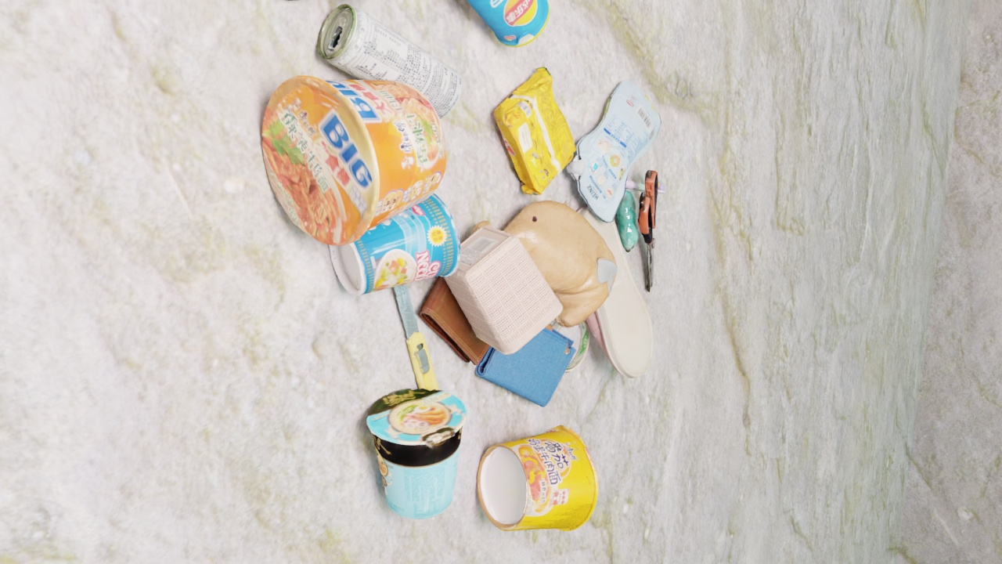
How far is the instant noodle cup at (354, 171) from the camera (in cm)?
66.8
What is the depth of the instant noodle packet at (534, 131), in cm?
89.4
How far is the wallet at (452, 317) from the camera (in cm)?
87.5
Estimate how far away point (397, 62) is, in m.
0.692
